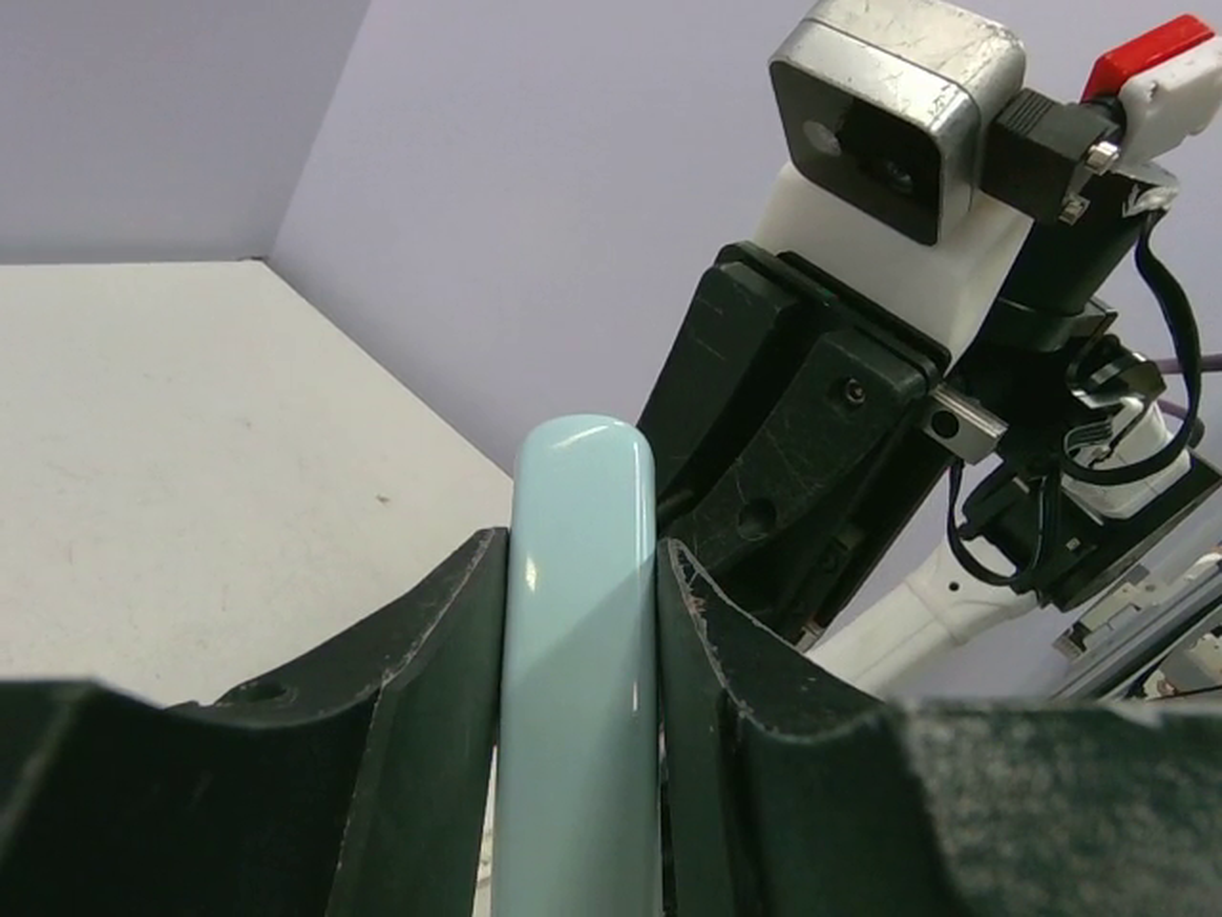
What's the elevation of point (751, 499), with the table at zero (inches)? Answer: 15 in
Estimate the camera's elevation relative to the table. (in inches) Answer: 17 in
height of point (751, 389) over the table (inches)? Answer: 16 in
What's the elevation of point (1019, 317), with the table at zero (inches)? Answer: 18 in
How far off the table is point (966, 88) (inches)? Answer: 18 in
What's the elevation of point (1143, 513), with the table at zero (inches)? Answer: 16 in
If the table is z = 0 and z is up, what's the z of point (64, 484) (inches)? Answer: 0 in
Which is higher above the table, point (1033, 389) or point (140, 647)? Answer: point (1033, 389)
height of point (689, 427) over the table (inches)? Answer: 15 in
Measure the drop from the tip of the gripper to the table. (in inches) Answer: 14 in
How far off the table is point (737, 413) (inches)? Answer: 16 in
